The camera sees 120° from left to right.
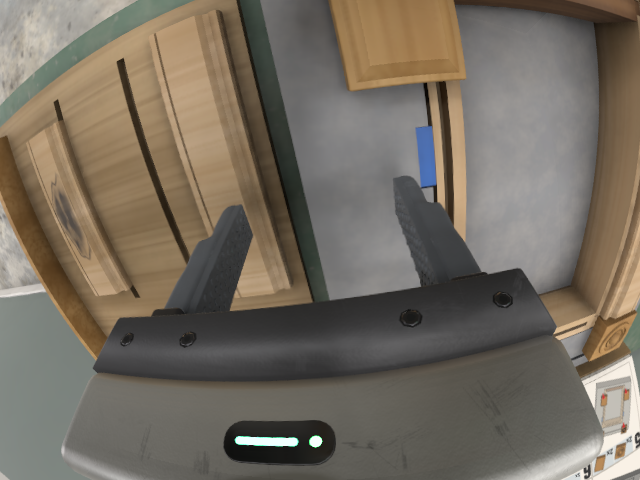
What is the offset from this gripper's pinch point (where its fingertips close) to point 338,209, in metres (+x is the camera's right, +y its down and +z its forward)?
(0.012, -0.002, 0.031)

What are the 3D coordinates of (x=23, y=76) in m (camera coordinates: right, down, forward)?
(-1.401, -0.772, 0.798)

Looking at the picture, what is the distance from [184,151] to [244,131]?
0.049 m

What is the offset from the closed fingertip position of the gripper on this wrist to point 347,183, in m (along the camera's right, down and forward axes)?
(0.016, -0.016, 0.023)

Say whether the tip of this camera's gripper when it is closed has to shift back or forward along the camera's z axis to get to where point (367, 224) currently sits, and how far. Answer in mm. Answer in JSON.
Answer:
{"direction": "forward", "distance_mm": 35}

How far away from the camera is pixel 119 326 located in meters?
0.072

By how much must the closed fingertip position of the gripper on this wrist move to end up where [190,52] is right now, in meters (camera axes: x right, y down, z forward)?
(-0.089, -0.113, 0.019)

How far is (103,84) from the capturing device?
0.190 m

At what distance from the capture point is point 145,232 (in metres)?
0.258

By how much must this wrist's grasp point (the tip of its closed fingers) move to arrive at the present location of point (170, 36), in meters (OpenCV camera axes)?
(-0.105, -0.127, 0.012)

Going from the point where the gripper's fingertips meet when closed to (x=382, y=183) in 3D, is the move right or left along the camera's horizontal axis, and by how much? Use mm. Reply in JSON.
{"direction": "right", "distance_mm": 37}

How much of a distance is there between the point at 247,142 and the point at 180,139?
0.052 m

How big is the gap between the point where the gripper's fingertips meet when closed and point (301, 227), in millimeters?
115

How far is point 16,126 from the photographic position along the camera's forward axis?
198 millimetres

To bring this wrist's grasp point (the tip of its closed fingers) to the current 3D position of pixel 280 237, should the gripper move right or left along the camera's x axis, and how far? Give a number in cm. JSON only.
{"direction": "left", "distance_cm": 3.3}

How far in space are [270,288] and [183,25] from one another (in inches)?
8.82

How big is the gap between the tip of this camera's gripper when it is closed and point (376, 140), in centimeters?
5.1

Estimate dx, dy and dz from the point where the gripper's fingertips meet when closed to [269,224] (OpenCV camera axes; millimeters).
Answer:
(-39, 4, 87)

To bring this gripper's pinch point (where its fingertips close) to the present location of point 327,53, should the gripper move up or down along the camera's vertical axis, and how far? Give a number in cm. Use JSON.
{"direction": "up", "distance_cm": 8.1}

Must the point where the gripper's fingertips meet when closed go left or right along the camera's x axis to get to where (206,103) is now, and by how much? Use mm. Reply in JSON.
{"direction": "left", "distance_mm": 79}
